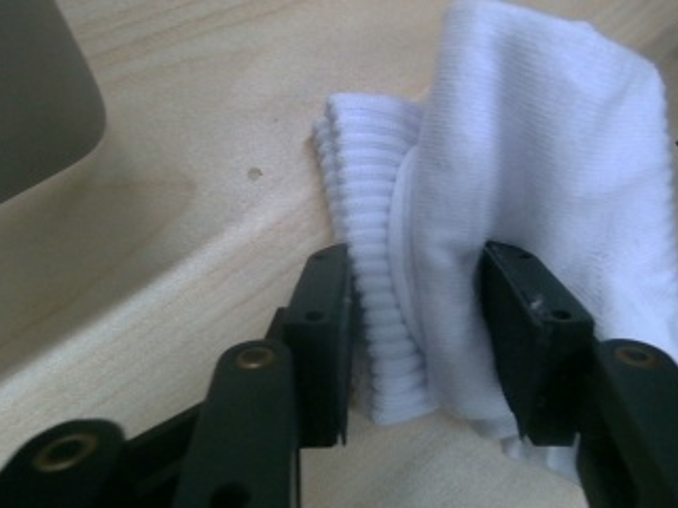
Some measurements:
Point (39,403) is at a depth of 3.9 inches.
The camera sees point (509,447) at a depth of 4.6 inches.
In this image, the depth of point (308,316) is roughly 2.9 inches.
The camera's distance to point (575,269) comes out to 3.3 inches.
